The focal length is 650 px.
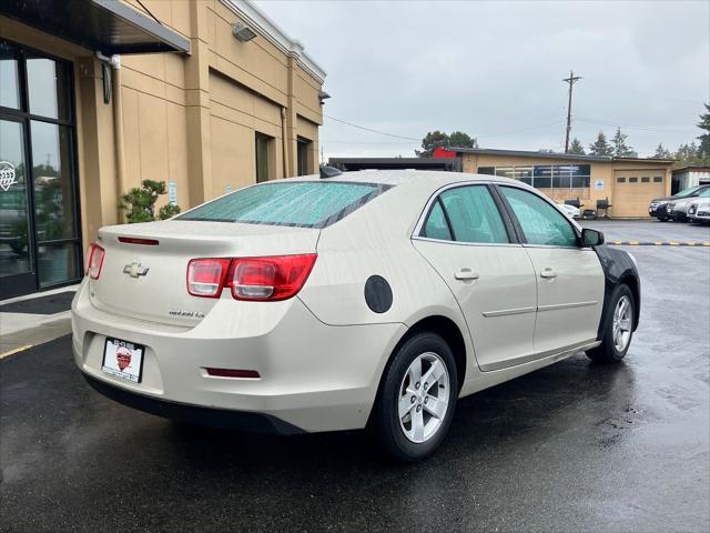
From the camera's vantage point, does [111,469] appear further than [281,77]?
No

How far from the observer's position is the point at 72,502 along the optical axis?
3076mm

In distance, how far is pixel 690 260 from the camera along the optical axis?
14.0 meters

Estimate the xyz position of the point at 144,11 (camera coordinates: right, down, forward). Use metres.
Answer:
(-3.38, -4.10, 10.53)

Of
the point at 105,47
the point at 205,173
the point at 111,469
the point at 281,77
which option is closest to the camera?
the point at 111,469

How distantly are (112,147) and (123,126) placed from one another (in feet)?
1.46

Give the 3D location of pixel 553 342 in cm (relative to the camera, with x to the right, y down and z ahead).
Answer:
(138, 53, 457)

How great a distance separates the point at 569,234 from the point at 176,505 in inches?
134

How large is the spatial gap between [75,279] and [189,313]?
7.78m

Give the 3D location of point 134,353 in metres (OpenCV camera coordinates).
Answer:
(-1.05, 0.42, 3.13)

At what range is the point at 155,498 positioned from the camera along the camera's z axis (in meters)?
3.12

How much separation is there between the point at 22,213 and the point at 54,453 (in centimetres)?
607

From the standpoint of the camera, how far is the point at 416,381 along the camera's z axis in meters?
3.48

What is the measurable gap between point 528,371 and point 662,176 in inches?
1548

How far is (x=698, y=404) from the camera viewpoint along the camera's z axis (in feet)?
15.1

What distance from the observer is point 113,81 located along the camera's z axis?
1009 centimetres

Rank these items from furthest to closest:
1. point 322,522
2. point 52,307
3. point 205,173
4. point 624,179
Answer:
point 624,179 → point 205,173 → point 52,307 → point 322,522

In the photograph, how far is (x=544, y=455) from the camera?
366 centimetres

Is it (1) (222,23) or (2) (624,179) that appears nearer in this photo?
(1) (222,23)

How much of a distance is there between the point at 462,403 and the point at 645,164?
127 feet

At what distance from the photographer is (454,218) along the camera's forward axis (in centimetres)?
396

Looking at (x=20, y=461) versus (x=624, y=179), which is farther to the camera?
(x=624, y=179)

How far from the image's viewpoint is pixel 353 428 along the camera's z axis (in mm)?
3172
